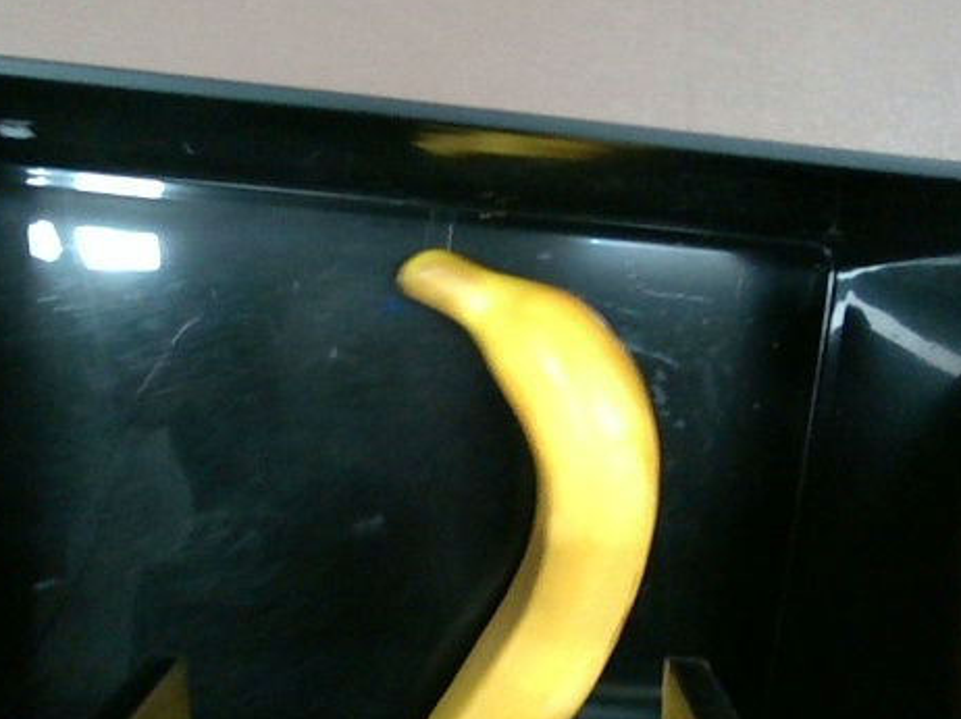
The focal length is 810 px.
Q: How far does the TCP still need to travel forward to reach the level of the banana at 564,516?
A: 0.075 meters
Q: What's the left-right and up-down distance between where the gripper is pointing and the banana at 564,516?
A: Right: 0.036 meters, up: 0.021 meters
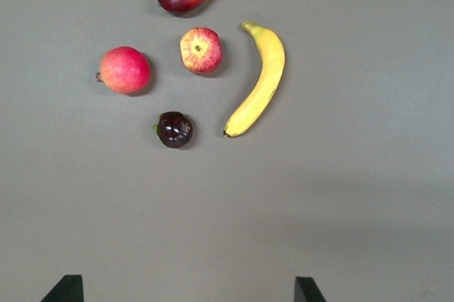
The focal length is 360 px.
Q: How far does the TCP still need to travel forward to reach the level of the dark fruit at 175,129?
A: 0.421 meters
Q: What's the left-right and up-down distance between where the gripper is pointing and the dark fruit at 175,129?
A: Left: 0.048 meters, up: 0.074 meters
